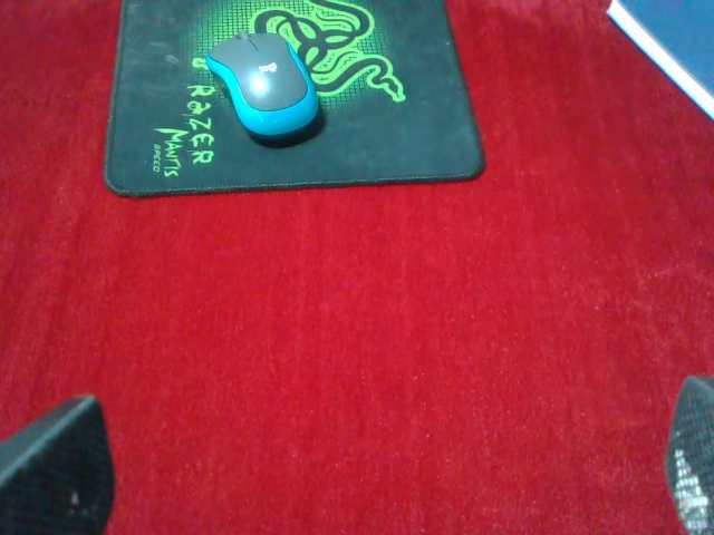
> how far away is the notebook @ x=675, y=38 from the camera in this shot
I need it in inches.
19.4 inches.
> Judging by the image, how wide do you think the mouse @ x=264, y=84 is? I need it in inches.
2.1 inches.
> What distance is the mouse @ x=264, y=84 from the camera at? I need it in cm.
43.0 centimeters.
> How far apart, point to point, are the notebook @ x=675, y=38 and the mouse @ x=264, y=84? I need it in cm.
29.9 centimeters.
